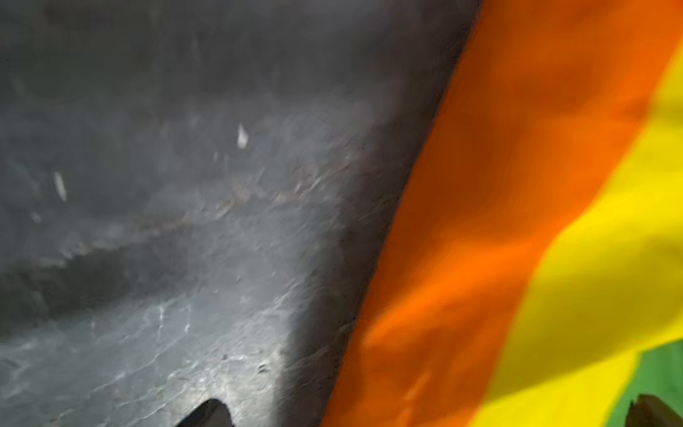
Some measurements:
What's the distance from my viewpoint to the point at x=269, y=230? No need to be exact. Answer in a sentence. The point at x=269, y=230 is at a depth of 13 cm.
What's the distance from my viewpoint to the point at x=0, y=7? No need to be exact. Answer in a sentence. The point at x=0, y=7 is at a depth of 10 cm.
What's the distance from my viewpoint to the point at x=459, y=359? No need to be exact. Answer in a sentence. The point at x=459, y=359 is at a depth of 11 cm.
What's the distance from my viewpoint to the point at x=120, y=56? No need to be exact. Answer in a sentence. The point at x=120, y=56 is at a depth of 11 cm.
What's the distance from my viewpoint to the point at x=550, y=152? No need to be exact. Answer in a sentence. The point at x=550, y=152 is at a depth of 10 cm.
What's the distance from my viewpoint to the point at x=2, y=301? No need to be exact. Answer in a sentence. The point at x=2, y=301 is at a depth of 11 cm.
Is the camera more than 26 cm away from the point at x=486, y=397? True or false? false
